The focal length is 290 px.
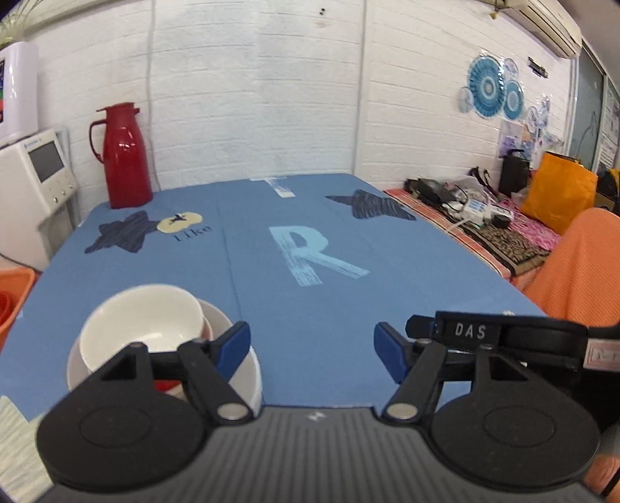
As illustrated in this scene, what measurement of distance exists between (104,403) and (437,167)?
1.28 meters

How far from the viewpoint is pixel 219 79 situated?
68.3 cm

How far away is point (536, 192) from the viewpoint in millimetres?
962

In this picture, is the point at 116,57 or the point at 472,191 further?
the point at 472,191

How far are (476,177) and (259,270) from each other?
3.890 feet

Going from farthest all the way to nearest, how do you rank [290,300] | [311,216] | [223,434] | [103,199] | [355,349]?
[103,199], [311,216], [290,300], [355,349], [223,434]

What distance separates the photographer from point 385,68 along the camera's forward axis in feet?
2.71

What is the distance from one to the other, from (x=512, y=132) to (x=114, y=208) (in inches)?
69.03

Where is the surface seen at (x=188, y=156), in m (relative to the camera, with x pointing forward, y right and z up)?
(0.767, -0.394, 0.302)

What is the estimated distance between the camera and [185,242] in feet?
1.66

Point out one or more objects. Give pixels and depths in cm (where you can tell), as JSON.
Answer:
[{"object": "orange basin", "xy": [11, 298]}, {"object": "red thermos jug", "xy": [124, 158], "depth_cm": 59.9}, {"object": "white appliance", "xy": [35, 182]}, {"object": "wider white dish", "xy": [248, 371]}, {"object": "orange chair", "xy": [573, 271]}, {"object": "white bowl", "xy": [143, 329], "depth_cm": 21.7}]

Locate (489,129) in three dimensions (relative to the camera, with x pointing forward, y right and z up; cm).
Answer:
(111.5, 81.1, 61.7)

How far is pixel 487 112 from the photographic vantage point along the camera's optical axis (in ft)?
3.49

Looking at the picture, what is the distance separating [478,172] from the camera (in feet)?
3.82

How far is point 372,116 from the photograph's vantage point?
0.91 metres

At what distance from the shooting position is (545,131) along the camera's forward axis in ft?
4.16

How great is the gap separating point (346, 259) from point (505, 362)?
40.7 centimetres

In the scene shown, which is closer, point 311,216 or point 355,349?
point 355,349
